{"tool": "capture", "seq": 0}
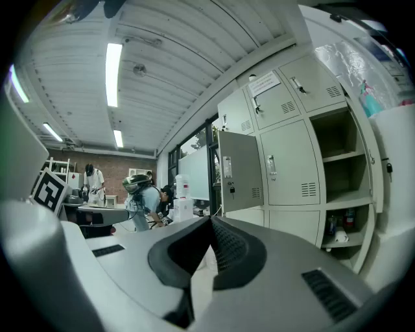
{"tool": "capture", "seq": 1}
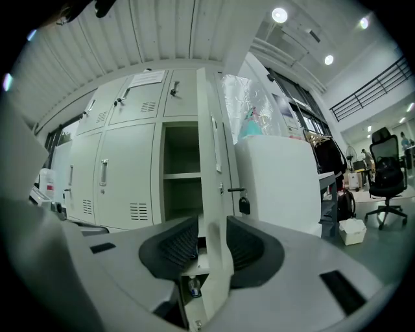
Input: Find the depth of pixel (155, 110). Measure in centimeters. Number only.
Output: 38
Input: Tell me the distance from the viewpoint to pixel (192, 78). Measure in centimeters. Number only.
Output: 47
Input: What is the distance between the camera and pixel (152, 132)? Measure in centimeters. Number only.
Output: 36
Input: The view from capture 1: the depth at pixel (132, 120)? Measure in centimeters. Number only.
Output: 36
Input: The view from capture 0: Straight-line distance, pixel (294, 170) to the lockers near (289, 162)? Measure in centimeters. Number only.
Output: 5
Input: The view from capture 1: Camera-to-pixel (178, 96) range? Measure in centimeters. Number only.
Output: 42
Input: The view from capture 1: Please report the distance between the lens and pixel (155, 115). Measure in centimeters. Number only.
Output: 38
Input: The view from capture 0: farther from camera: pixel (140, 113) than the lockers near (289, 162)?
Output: yes
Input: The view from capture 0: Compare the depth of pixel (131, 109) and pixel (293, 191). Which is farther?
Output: pixel (131, 109)
